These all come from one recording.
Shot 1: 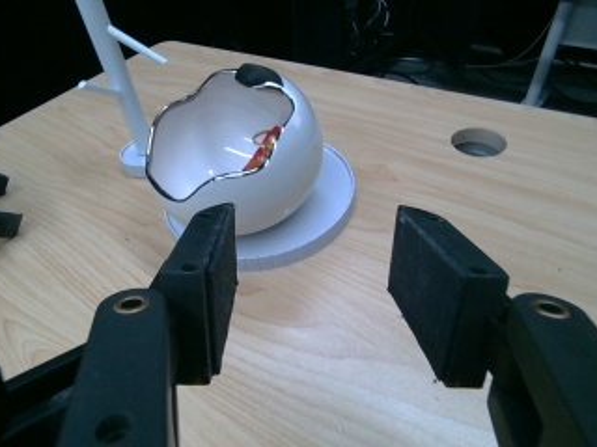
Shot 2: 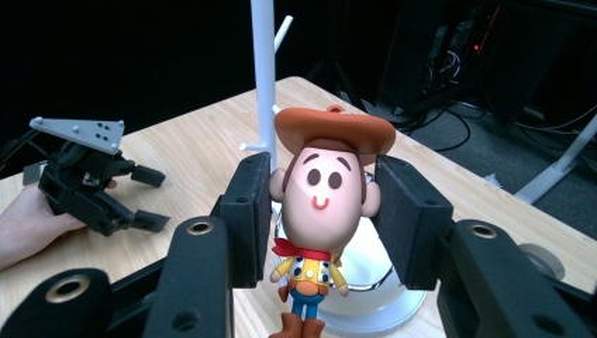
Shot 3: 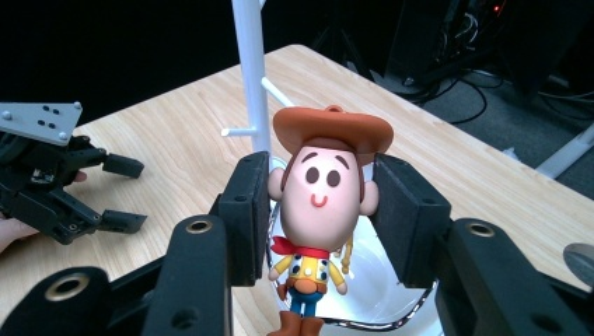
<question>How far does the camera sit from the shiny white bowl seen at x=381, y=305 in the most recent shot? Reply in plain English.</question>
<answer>Approximately 24.7 cm.</answer>
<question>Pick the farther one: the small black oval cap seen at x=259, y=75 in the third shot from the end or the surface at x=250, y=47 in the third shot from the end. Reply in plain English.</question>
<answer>The surface at x=250, y=47 in the third shot from the end is further away.</answer>
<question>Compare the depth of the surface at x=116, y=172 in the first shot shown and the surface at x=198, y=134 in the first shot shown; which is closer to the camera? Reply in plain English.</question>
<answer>The nearer one is the surface at x=198, y=134 in the first shot shown.</answer>
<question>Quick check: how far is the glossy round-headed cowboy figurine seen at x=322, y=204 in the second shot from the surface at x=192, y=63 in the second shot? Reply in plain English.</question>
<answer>Roughly 94.9 cm in a straight line.</answer>
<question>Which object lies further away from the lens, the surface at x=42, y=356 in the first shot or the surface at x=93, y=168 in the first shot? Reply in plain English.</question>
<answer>Farther: the surface at x=93, y=168 in the first shot</answer>
